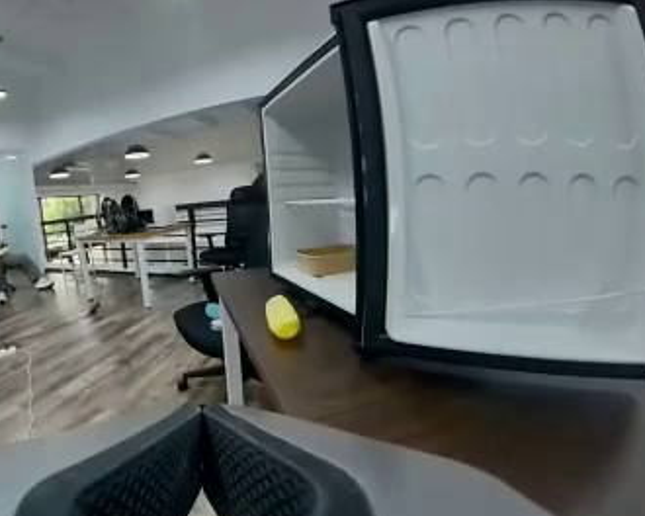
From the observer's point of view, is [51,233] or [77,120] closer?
[77,120]

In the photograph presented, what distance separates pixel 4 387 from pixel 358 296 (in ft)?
7.059

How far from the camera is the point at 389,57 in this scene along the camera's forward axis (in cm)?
34.3

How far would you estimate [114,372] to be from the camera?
1461mm

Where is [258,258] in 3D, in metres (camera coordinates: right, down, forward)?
(-0.325, 0.006, 1.531)

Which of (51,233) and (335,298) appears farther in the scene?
(51,233)

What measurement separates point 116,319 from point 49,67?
3900 millimetres

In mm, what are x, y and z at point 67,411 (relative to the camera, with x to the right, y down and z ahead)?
(-1250, 859, 1053)

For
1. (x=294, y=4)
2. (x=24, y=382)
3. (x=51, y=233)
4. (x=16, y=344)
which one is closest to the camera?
(x=24, y=382)

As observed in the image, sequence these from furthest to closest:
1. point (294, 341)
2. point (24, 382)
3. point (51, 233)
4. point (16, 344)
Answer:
point (51, 233), point (16, 344), point (24, 382), point (294, 341)

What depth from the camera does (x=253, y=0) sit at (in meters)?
2.738

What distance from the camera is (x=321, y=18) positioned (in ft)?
9.407

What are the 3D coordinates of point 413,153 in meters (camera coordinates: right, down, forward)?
(0.113, -0.122, 0.362)

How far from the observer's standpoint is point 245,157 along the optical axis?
4662mm

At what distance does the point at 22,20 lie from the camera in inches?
60.20

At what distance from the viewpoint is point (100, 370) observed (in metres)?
1.451

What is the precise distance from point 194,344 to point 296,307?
2.523 ft

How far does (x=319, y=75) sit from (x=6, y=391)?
7.304ft

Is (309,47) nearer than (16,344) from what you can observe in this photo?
No

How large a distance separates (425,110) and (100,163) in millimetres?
5800

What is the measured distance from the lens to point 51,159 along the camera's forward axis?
10.391ft

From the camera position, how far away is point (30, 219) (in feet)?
10.435

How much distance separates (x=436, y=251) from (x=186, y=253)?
378.0 centimetres
